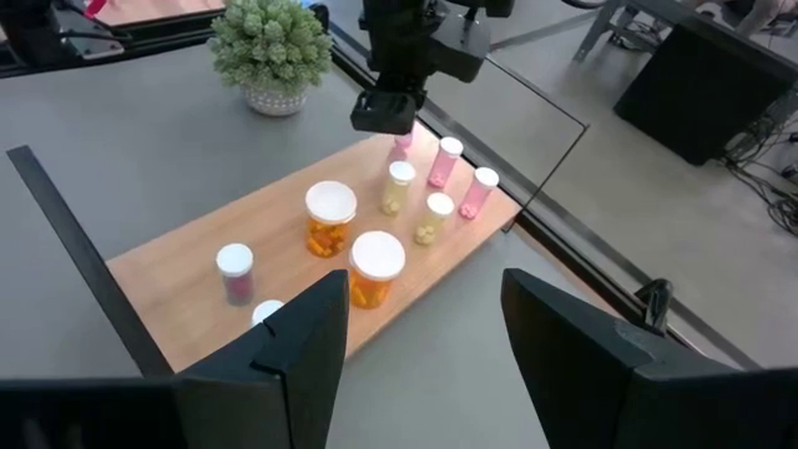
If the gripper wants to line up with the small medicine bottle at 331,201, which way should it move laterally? Left
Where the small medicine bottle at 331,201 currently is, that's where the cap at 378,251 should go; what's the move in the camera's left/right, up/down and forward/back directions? 4.2 cm to the left / 4.2 cm up / 1.9 cm forward
